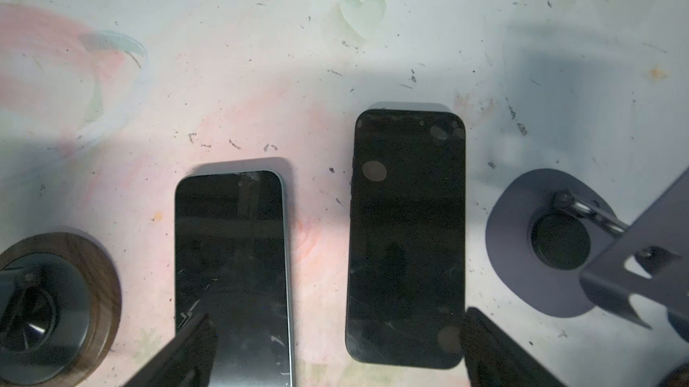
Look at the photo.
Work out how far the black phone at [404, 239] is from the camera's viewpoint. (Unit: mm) 171 millimetres, roughly.
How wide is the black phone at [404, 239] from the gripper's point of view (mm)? 71 millimetres or so.
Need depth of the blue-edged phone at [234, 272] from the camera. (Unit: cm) Looks like 17.2 centimetres.
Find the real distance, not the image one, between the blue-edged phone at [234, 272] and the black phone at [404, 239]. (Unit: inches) Estimated: 4.3 inches.
